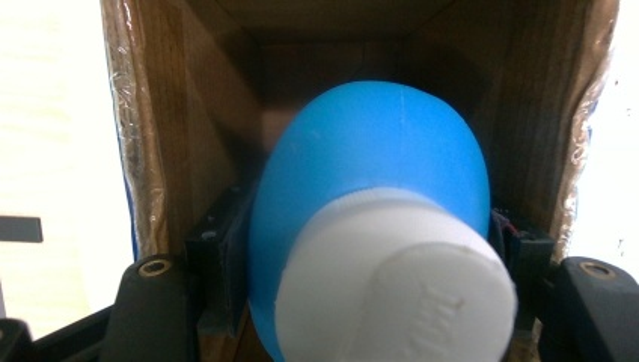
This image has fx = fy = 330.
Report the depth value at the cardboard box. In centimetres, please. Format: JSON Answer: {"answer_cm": 10.8}
